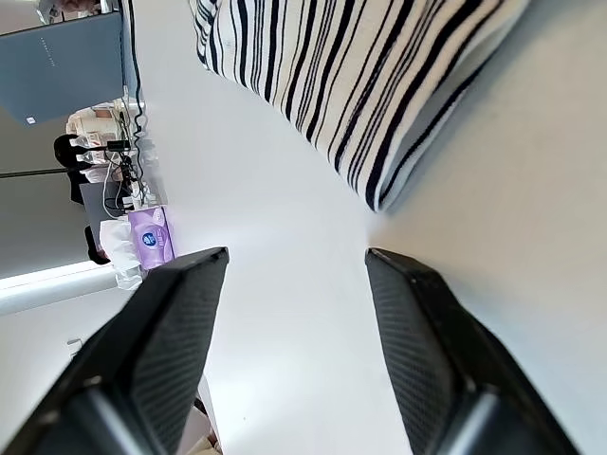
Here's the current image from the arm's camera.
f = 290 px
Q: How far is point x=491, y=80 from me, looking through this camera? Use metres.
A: Approximately 0.062 metres.
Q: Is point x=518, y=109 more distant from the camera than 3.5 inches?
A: No.
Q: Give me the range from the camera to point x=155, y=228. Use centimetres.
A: Approximately 58.6 centimetres.
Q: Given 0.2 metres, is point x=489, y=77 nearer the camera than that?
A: Yes.
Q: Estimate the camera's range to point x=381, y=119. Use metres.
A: Approximately 0.080 metres.
